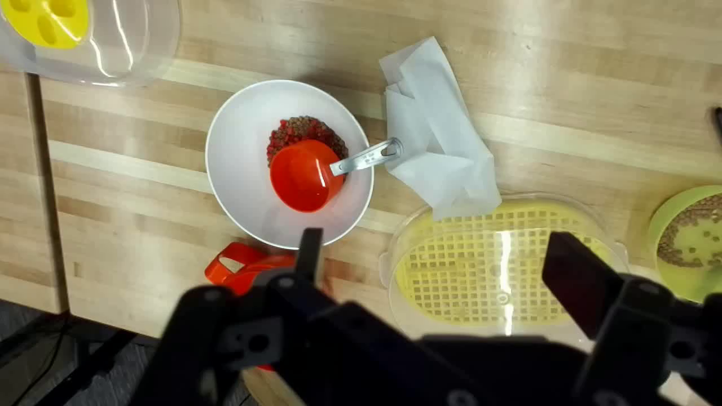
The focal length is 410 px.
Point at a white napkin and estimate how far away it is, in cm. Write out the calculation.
Location: (444, 164)
Opposite edges: (389, 55), (465, 215)
Span in the image = √((465 − 389)² + (215 − 55)²) = 177 px
Actual span ≈ 18.4 cm
Depth = focal length × actual span ÷ span in the image = 410 × 18.4 ÷ 177 = 42.6 cm
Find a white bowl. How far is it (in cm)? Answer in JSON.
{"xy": [274, 100], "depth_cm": 42.6}
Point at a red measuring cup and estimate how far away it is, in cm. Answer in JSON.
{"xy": [309, 171], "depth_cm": 46.3}
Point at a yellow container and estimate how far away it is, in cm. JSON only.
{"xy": [692, 281], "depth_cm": 44.3}
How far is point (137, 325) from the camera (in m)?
0.625
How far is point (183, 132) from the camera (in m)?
0.498
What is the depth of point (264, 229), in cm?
45.2
